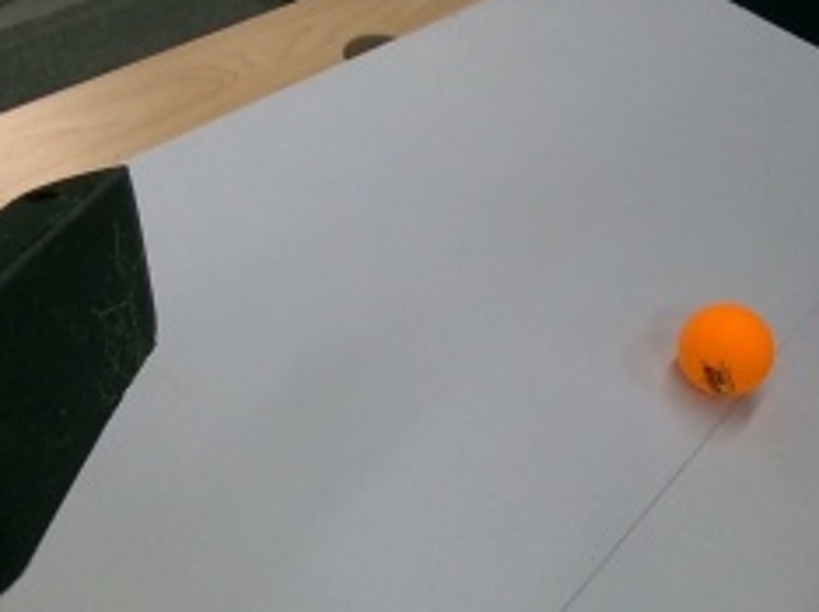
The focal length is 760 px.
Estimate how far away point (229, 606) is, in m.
0.255
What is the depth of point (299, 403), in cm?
31.1
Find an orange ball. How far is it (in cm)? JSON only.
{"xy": [729, 347], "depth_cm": 31.6}
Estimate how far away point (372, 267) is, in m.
0.365
